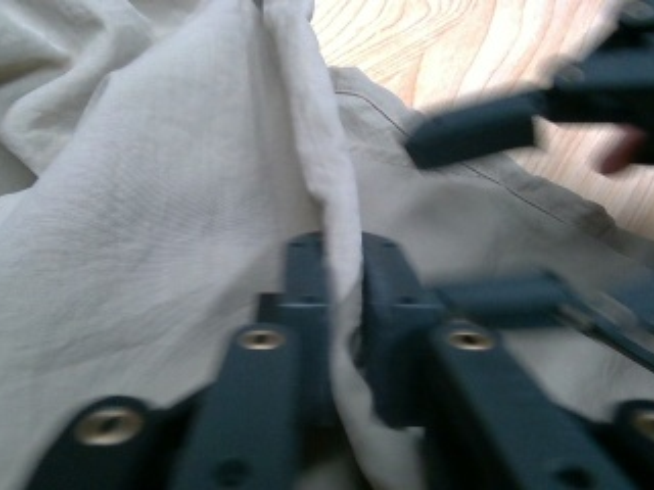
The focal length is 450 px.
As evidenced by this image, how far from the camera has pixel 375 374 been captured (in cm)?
8.3

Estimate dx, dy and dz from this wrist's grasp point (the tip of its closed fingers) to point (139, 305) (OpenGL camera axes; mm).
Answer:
(-52, -9, -4)

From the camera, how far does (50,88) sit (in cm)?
16.1

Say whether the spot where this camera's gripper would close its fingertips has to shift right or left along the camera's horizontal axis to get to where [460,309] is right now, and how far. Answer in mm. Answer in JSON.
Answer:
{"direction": "right", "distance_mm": 26}

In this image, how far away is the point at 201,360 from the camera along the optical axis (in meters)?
0.115

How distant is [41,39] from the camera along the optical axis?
164 mm

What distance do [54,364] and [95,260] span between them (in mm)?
29

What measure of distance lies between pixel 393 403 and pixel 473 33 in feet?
0.707

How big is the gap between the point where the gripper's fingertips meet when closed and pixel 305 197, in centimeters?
3.3

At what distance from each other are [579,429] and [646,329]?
38 mm

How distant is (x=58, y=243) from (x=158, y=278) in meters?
0.028

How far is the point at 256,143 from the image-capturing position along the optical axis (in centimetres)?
14.9

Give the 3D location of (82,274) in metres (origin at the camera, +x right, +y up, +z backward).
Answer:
(-0.066, -0.008, -0.114)

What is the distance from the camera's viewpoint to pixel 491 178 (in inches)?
7.19

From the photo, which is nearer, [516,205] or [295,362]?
[295,362]

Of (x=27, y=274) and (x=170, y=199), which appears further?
(x=170, y=199)

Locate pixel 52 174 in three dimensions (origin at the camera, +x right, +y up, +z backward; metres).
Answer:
(-0.082, 0.021, -0.126)

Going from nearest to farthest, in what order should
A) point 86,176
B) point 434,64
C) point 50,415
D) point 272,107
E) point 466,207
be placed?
point 50,415, point 86,176, point 272,107, point 466,207, point 434,64

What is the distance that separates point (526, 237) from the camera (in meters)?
0.177

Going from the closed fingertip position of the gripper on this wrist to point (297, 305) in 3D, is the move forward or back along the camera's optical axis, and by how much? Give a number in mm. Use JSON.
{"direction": "back", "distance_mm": 34}

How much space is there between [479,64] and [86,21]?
18.0cm

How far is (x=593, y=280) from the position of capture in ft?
0.578

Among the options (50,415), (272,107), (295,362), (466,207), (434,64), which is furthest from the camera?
(434,64)

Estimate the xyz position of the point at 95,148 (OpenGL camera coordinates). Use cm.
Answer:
(-7.2, 3.0, -13.2)

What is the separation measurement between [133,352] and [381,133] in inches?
4.85

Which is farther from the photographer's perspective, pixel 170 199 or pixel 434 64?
pixel 434 64

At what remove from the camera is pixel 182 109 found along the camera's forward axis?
0.148 meters
